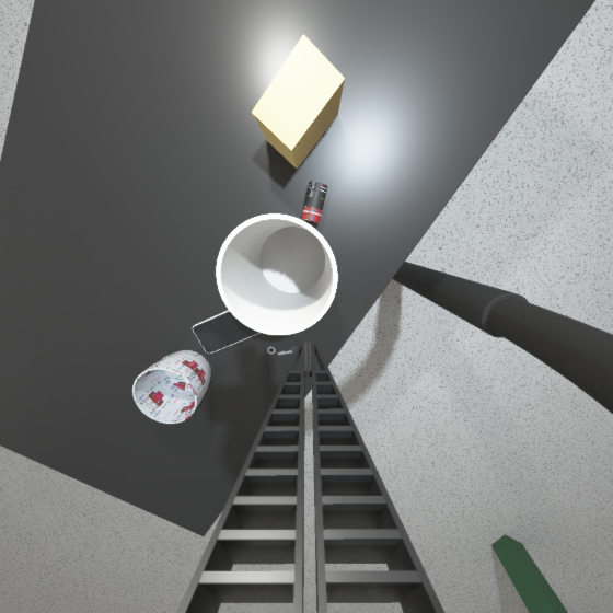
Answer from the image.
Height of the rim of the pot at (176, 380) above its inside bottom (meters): 0.086
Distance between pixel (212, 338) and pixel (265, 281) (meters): 0.173
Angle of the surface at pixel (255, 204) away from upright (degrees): 90
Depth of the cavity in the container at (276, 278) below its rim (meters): 0.198
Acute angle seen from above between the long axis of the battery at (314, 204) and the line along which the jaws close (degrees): 77
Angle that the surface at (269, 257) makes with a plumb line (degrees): 90
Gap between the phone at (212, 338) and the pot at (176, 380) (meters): 0.015
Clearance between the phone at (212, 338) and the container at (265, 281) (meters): 0.049
